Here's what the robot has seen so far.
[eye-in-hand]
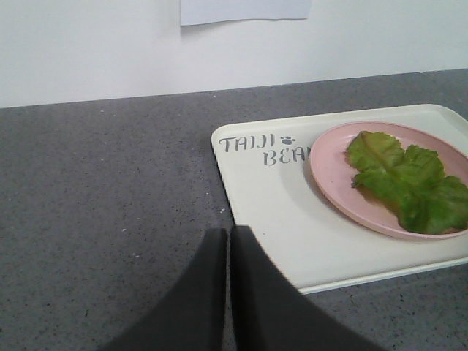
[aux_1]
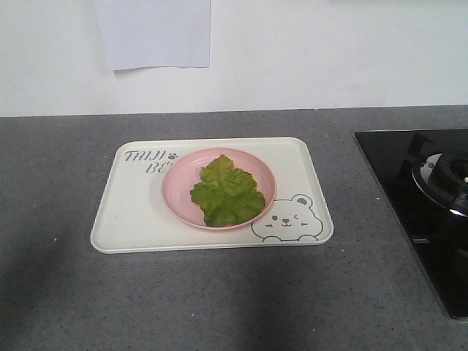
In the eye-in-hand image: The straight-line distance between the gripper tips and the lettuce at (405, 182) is 374 mm.
